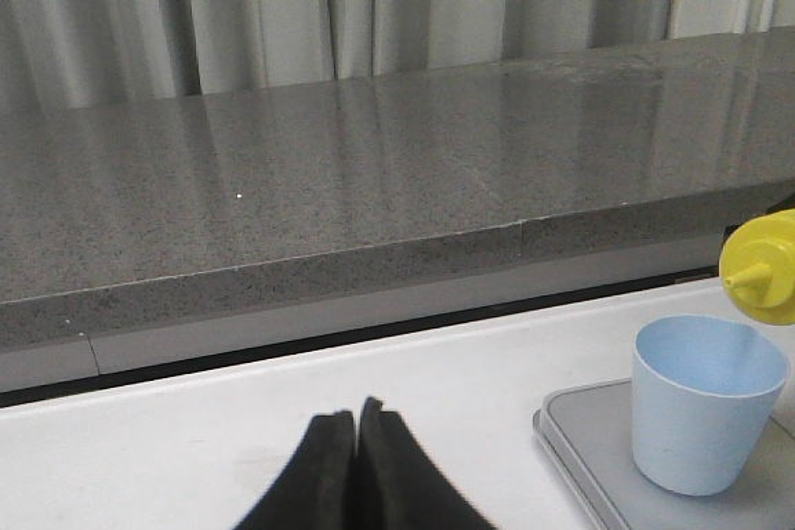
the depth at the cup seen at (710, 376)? 0.396 m.
